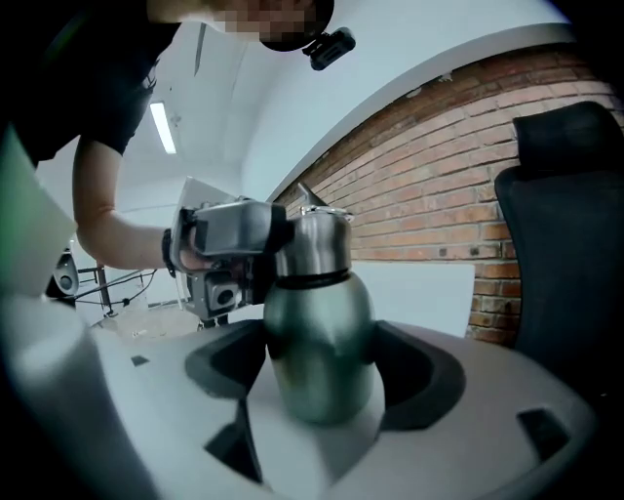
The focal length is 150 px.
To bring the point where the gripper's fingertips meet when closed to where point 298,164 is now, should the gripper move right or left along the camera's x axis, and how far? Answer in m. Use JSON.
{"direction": "left", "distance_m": 0.123}

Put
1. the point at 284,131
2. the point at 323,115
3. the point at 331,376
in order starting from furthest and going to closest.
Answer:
the point at 284,131, the point at 323,115, the point at 331,376

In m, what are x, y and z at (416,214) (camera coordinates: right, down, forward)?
(0.380, -0.131, 0.498)

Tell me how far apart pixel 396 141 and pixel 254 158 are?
6.857ft

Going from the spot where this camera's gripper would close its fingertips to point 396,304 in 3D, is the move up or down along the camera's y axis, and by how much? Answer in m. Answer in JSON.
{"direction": "down", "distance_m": 0.071}

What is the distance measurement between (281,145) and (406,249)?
126.3 centimetres

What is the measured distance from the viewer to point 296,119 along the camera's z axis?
2.844 ft

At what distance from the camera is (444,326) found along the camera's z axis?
0.629ft

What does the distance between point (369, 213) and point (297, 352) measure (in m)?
0.699

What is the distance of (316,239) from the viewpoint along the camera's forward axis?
0.263 feet

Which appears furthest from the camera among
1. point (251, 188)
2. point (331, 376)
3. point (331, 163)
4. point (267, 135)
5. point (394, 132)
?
point (251, 188)

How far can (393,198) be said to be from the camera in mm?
569

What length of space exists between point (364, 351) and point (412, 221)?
0.578 metres

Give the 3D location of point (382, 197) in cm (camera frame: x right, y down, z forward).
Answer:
(29.1, -22.7, 61.2)

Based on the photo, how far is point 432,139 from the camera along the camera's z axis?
38.5 centimetres

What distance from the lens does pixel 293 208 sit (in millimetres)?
1349

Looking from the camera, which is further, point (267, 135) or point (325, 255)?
point (267, 135)

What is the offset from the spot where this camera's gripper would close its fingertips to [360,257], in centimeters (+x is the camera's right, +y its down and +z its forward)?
(23.2, -0.6, 65.6)

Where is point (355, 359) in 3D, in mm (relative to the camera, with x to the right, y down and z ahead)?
(24, 71, 79)

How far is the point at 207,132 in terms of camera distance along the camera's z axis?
2069 millimetres

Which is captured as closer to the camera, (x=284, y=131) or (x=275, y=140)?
(x=284, y=131)

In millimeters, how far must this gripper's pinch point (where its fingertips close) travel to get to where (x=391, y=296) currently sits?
296

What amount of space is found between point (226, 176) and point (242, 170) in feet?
1.923

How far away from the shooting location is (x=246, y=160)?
2.549 meters

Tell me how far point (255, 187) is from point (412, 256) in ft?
6.884

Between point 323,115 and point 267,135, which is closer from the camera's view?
point 323,115

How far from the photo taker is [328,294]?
79 millimetres
